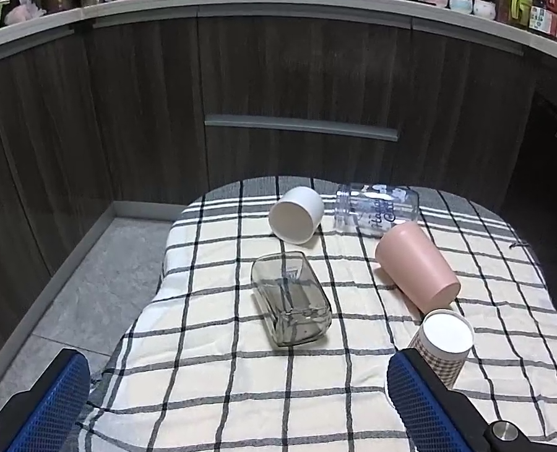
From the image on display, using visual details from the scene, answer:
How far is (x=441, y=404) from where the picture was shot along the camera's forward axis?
0.267ft

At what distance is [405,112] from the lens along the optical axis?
1051mm

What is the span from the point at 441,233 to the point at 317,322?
31.7cm

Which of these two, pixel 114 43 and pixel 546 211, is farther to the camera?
pixel 114 43

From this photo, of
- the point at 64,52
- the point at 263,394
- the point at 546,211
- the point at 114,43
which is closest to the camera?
the point at 263,394

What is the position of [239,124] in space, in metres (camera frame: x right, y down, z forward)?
(-0.117, -0.315, 1.143)

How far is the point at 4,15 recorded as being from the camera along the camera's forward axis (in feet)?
3.321

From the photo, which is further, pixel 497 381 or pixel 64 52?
pixel 64 52

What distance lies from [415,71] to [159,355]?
3.243 ft

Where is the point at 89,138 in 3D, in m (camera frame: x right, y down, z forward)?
(-0.626, -0.302, 1.136)

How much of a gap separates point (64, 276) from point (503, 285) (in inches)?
47.27

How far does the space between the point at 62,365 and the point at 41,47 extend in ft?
3.525

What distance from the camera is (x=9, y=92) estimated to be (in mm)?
725

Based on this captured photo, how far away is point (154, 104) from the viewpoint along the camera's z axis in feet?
3.705

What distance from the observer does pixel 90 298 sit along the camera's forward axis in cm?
108.0

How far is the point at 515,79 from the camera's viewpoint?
916 millimetres

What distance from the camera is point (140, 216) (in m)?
1.402
